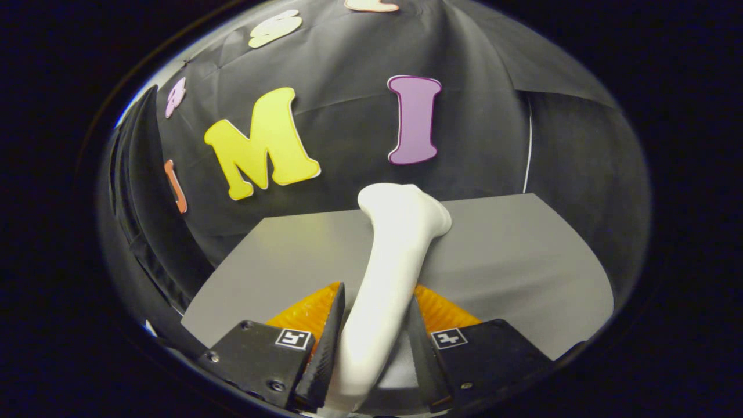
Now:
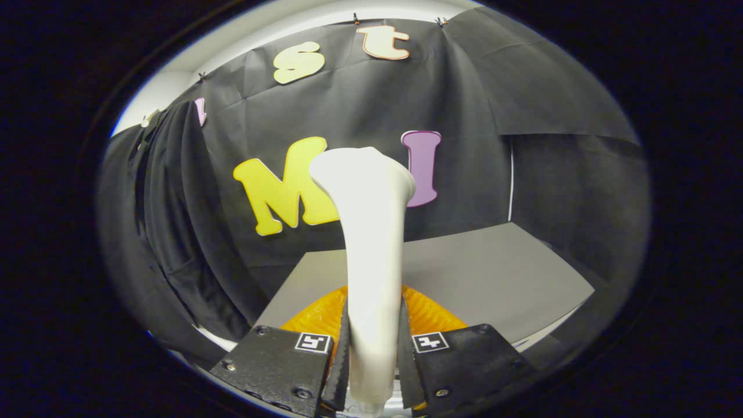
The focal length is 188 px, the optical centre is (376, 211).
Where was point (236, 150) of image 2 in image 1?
[207, 115]
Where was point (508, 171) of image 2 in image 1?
[526, 132]
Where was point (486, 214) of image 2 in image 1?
[497, 181]
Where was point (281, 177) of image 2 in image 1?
[248, 135]
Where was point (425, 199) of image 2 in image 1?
[420, 156]
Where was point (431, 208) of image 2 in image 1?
[428, 168]
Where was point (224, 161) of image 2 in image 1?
[197, 127]
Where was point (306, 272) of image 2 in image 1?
[249, 245]
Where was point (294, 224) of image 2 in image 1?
[264, 185]
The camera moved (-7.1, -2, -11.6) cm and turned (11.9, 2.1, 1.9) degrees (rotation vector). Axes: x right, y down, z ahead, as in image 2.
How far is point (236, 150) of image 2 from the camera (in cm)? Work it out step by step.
In image 1: (207, 115)
Lens distortion: too large to triangulate
Depth by eye ≈ 47.0 cm
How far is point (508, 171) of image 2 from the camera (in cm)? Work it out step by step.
In image 1: (526, 132)
Lens distortion: too large to triangulate
Depth by eye ≈ 49.0 cm
